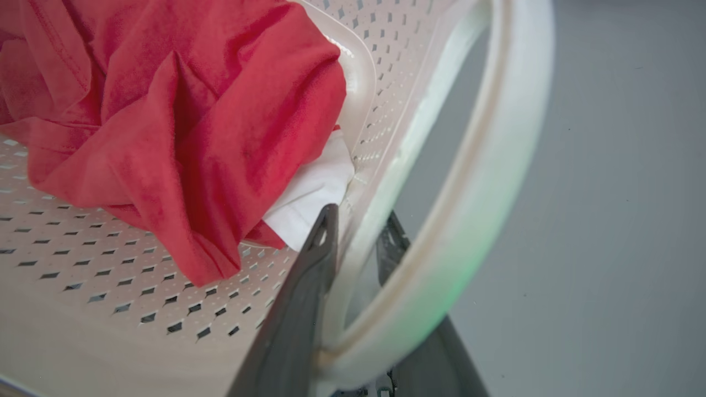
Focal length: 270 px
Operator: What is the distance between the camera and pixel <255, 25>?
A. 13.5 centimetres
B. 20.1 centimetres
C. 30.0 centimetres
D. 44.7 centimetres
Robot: B. 20.1 centimetres
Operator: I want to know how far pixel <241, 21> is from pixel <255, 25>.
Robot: 1.0 centimetres
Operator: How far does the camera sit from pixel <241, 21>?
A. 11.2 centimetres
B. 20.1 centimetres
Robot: B. 20.1 centimetres
